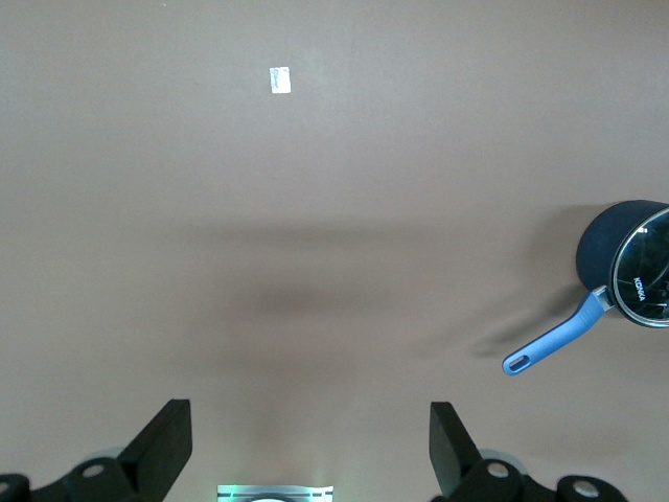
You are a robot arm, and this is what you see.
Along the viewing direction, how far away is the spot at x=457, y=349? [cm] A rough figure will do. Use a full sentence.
From where the picture was taken, the spot at x=457, y=349 is about 63 centimeters away.

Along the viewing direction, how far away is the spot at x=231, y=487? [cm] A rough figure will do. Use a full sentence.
From where the picture was taken, the spot at x=231, y=487 is about 68 centimeters away.

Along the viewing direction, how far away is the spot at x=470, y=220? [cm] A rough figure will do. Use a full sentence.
From where the picture was taken, the spot at x=470, y=220 is about 58 centimeters away.

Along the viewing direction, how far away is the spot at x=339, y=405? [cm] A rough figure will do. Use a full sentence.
From where the picture was taken, the spot at x=339, y=405 is about 65 centimeters away.

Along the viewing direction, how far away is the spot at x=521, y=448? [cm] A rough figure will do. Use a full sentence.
From where the picture was taken, the spot at x=521, y=448 is about 69 centimeters away.

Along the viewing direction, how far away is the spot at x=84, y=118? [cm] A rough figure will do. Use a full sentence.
From where the picture was taken, the spot at x=84, y=118 is about 52 centimeters away.

